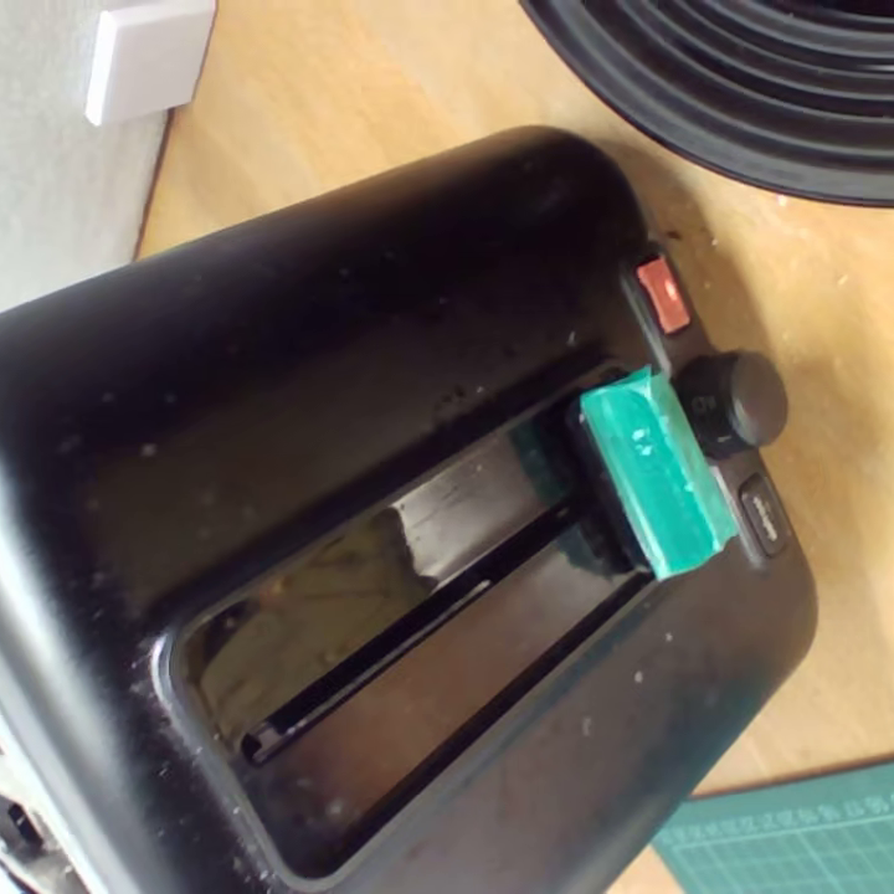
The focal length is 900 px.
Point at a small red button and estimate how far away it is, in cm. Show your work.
Pixel: (657, 277)
Endpoints: (649, 262), (681, 329)
Size in pixels = √((681 − 649)² + (329 − 262)²) = 74 px
True size ≈ 2.9 cm
Depth = focal length × true size / size in pixels = 900 × 2.9 / 74 = 35.3 cm
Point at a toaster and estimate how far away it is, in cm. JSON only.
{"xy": [242, 672], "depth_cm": 23.6}
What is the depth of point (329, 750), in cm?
24.5
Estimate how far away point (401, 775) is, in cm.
25.6
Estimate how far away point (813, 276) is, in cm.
35.5
